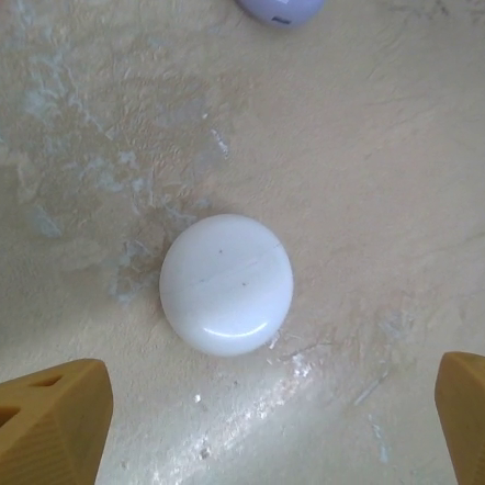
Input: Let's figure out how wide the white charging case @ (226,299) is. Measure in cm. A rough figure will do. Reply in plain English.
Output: For the white charging case @ (226,299), the width is 5cm.
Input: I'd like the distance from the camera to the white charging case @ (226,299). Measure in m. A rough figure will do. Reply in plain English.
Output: The camera sees the white charging case @ (226,299) at a depth of 0.14m.
